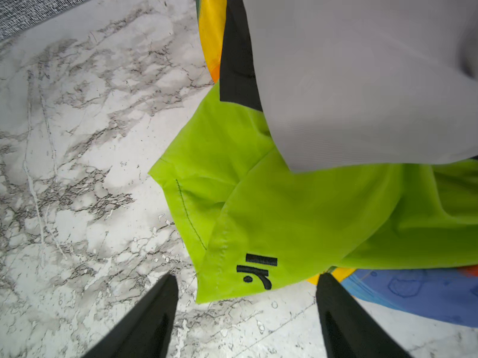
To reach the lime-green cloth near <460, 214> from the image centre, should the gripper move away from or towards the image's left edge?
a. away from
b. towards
a
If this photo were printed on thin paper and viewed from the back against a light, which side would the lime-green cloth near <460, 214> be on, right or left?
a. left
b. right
a
